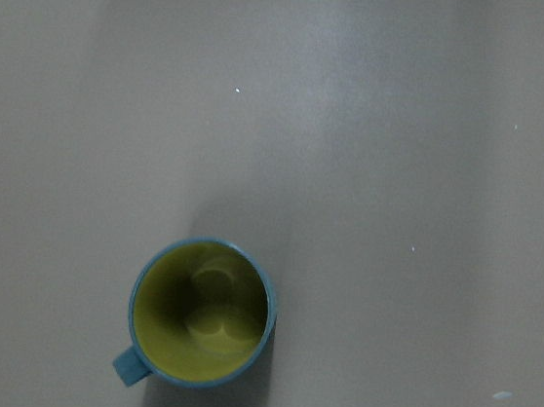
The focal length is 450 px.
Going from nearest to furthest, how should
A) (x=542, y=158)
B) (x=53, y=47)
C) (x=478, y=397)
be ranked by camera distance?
(x=478, y=397) < (x=542, y=158) < (x=53, y=47)

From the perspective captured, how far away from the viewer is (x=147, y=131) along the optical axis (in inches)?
15.02

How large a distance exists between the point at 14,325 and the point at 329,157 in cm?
28.8

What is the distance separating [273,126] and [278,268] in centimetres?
11.7

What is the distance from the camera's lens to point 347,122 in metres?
0.371

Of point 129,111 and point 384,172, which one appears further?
point 129,111

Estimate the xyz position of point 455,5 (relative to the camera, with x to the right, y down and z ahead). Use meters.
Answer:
(0.155, -0.168, 0.383)

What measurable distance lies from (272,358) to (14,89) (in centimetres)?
32.5

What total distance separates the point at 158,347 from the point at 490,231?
0.256 metres

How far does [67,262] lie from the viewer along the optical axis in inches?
14.37

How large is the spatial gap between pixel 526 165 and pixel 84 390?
0.385 m

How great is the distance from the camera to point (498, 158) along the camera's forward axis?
35.7cm

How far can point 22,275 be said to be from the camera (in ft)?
1.198

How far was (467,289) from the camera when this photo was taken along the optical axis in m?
0.340

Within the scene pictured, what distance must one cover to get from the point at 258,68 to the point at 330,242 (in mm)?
160

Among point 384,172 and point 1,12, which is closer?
point 384,172

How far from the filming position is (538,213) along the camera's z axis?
13.65 inches

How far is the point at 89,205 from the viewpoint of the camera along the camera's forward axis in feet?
1.223

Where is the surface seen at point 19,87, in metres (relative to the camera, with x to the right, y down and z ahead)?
(-0.226, -0.105, 0.398)

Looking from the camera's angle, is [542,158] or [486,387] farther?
[542,158]

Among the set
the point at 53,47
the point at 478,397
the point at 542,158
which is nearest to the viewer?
the point at 478,397

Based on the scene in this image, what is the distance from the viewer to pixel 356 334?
339 mm

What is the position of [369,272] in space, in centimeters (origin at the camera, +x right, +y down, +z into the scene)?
(7.4, 5.3, 34.7)
